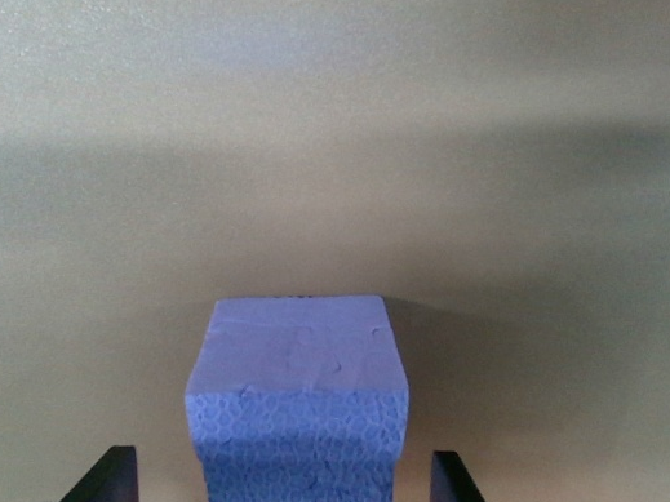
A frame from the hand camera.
Prompt: State the gripper-frame displacement from the fingertips to the purple block at 297,423. Use mm.
Response: right by 5 mm, up by 29 mm and back by 31 mm

